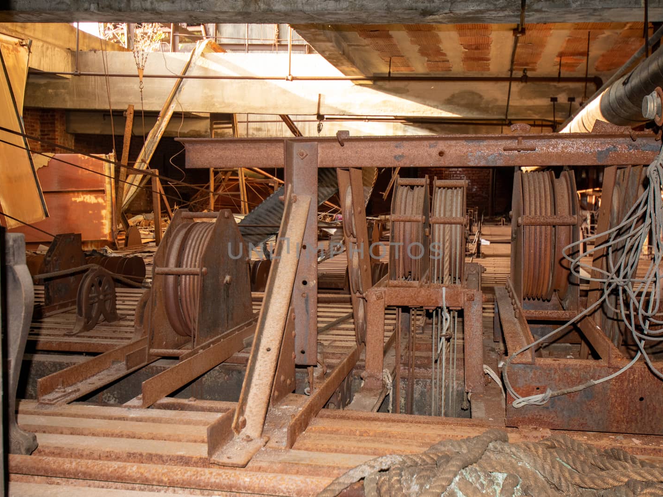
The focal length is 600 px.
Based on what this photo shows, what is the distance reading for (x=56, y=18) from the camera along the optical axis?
21.2 feet

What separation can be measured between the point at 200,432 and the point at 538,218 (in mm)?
2820

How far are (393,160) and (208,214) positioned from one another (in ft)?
5.67

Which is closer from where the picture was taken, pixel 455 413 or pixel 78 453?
pixel 78 453

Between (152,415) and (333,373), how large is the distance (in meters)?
1.14

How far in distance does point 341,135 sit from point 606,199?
1941 millimetres

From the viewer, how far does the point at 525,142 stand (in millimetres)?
3910

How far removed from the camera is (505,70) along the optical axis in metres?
12.3

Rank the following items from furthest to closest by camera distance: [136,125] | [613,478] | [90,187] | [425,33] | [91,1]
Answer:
[136,125] > [90,187] > [425,33] > [91,1] > [613,478]

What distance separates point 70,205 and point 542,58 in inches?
399

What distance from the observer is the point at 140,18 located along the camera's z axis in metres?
6.34

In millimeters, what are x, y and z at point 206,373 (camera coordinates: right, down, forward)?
(-1140, 1144, 5508)

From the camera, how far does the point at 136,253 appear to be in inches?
517

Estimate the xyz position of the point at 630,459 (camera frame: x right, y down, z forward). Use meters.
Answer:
(1.33, 0.94, 2.68)

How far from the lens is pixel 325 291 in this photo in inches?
326

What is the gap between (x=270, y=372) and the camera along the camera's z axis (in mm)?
3044

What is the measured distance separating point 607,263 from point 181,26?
958 inches

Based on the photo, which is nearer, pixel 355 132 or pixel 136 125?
pixel 355 132

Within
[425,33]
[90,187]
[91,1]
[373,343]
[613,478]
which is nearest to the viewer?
[613,478]

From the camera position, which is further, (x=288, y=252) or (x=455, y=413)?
(x=455, y=413)

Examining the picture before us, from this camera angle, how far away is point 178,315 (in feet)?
15.7

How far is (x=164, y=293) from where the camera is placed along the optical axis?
186 inches

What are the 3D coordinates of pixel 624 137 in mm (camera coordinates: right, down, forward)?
(1863, -706, 3831)
